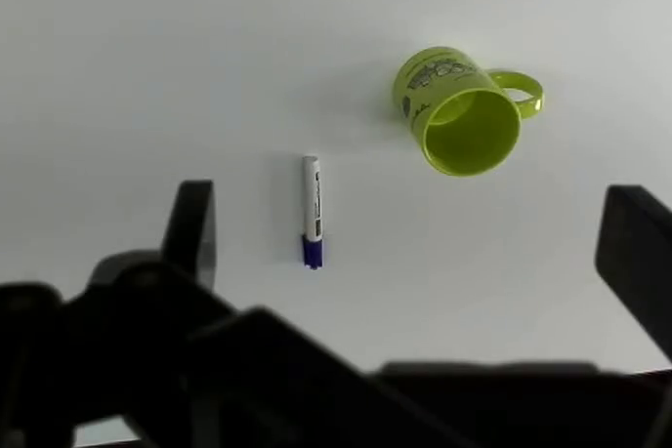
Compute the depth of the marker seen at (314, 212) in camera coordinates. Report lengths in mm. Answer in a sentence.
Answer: From the viewpoint of this photo, the marker seen at (314, 212) is 723 mm away.
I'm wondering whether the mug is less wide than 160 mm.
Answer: Yes
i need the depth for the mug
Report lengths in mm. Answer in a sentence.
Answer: The depth of the mug is 626 mm.
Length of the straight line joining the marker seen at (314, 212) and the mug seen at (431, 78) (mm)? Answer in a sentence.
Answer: The vector from the marker seen at (314, 212) to the mug seen at (431, 78) has a length of 188 mm.
